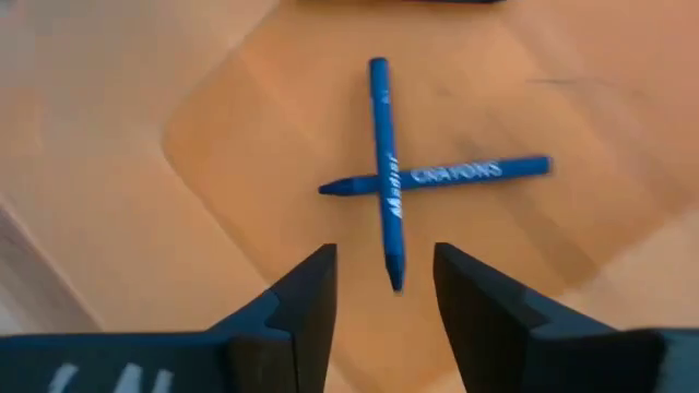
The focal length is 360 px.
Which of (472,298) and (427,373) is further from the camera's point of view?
(427,373)

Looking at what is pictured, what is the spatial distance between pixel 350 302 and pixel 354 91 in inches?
3.57

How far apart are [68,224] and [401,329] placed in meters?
0.169

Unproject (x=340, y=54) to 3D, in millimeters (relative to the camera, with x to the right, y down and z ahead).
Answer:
(-7, -60, 148)

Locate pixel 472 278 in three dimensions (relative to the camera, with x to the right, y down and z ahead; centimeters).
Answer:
(2.6, 1.9, 8.0)

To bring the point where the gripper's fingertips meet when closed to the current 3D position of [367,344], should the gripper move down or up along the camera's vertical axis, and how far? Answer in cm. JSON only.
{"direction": "down", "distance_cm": 4.6}

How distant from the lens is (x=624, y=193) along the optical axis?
135 millimetres

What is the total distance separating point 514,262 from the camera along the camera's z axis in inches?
5.64

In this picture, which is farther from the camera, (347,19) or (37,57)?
(37,57)

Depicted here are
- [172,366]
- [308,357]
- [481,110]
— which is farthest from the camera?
[481,110]

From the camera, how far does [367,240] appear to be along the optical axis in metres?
0.152

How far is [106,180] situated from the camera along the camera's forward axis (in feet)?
0.552

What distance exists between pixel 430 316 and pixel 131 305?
0.143m

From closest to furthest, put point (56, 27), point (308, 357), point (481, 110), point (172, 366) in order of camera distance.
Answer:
point (172, 366)
point (308, 357)
point (481, 110)
point (56, 27)

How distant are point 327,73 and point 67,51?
0.418 feet

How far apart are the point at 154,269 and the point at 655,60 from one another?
0.228 m

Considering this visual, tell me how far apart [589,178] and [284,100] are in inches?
5.01

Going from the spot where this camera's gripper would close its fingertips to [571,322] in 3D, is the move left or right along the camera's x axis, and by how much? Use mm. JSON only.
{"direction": "right", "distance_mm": 27}

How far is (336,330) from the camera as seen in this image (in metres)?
0.157

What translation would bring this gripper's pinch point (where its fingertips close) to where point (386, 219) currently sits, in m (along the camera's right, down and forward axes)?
(0.000, -0.010, 0.021)

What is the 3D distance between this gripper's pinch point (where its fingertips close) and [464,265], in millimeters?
27

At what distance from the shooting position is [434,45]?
14.2cm

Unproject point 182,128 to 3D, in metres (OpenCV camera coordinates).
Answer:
(-0.079, -0.031, 0.160)

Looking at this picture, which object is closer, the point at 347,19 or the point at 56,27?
the point at 347,19

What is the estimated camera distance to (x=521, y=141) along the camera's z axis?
0.458 ft

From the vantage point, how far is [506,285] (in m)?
0.076

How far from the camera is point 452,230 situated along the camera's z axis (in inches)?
5.76
